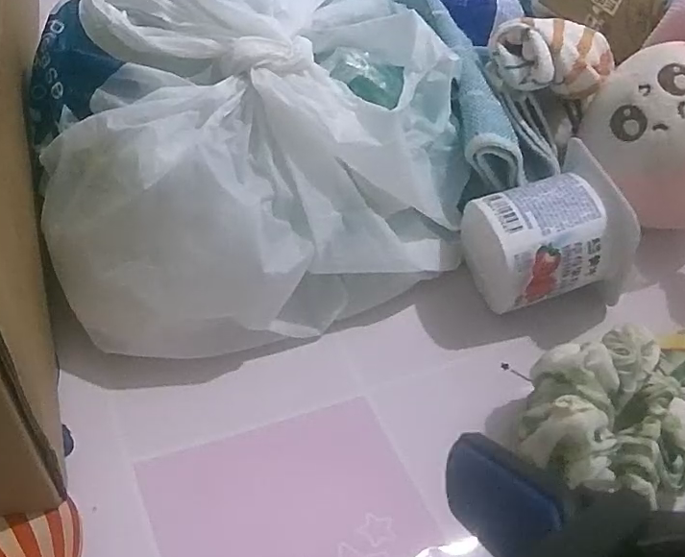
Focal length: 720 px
* **the spot at (565, 168) vs the pink table at (257, 483) nearer:** pink table at (257, 483)
* **the spot at (481, 493) vs the knotted white plastic bag at (238, 137) nearer:** spot at (481, 493)
* **the spot at (522, 73) vs the spot at (265, 236) nearer:** spot at (265, 236)
* **the spot at (378, 62) depth (mm):** 289
* **the knotted white plastic bag at (238, 137)–the pink table at (257, 483) distance (mm):** 126
* **lens-to-scrunchie at (612, 416) distance (mm):** 261
